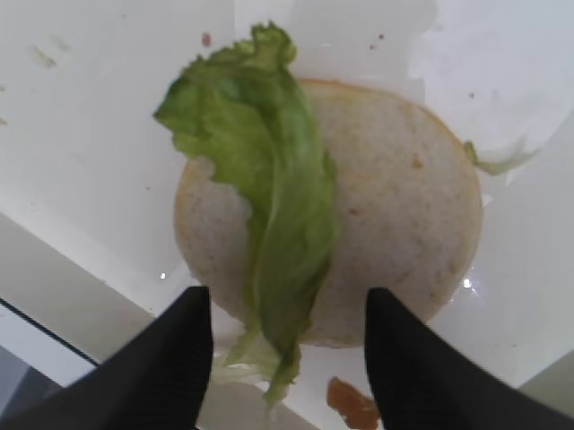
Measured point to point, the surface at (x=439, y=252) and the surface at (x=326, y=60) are 65 millimeters apart.
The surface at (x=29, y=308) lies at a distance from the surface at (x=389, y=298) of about 123 millimeters.
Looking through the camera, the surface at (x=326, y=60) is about 126 millimeters away.
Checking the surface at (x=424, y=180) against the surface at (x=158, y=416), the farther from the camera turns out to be the surface at (x=424, y=180).
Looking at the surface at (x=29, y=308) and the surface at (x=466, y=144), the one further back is the surface at (x=29, y=308).
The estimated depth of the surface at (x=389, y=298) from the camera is 109 millimeters.
